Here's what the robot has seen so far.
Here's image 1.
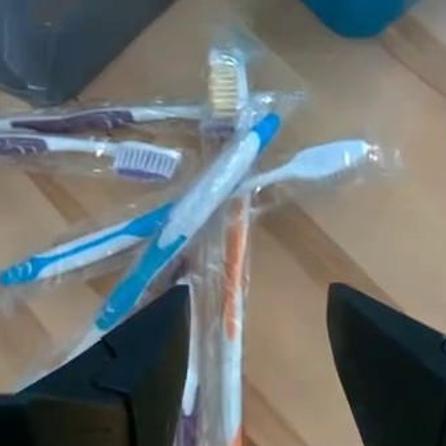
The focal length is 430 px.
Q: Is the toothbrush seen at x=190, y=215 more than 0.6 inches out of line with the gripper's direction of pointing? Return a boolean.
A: True
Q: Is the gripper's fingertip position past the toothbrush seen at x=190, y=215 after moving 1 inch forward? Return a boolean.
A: False
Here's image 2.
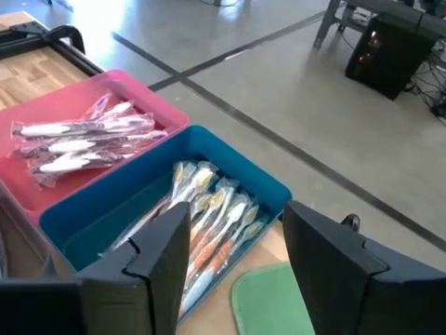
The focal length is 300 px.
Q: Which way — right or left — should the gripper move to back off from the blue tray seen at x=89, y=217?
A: Right.
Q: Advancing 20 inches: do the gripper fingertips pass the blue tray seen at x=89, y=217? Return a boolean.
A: True
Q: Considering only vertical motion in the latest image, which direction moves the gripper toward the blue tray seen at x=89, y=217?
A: Down.
